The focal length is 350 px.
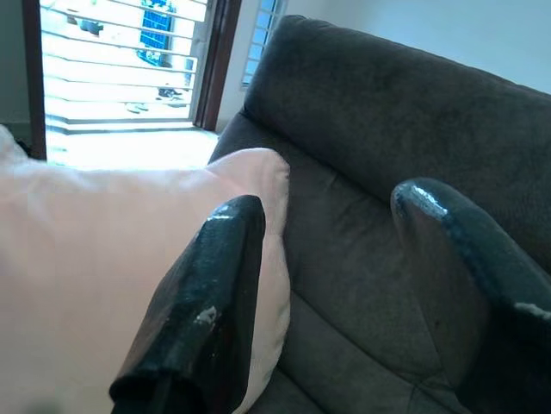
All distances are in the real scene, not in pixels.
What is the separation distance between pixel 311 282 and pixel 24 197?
38.6 cm

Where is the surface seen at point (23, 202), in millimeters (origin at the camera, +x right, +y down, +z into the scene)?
(-193, 2, 262)

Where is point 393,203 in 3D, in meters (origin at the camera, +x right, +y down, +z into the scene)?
(0.034, 0.001, 0.102)

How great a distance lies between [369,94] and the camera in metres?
0.49

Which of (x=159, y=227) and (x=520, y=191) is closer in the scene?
(x=159, y=227)

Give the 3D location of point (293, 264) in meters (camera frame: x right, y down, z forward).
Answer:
(0.026, 0.102, 0.548)

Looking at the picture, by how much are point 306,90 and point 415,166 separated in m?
0.21

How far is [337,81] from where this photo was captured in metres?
0.52

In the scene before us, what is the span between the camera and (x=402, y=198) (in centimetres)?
9.3

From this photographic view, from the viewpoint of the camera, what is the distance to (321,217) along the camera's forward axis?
1.772 ft

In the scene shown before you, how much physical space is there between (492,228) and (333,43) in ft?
1.75

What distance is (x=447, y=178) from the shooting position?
0.44 metres

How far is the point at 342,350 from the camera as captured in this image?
50.2 cm

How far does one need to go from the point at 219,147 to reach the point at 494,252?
645 mm

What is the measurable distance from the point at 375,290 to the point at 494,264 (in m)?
0.46

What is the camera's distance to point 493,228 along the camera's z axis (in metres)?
0.07

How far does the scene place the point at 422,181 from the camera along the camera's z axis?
0.292ft

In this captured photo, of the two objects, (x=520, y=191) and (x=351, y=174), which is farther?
(x=351, y=174)

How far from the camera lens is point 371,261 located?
49.8 centimetres

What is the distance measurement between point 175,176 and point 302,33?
361 mm

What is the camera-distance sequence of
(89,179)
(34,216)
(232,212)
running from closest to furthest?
(232,212), (34,216), (89,179)

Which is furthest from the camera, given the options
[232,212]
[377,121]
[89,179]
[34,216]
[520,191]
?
[377,121]

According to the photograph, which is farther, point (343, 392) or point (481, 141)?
point (343, 392)
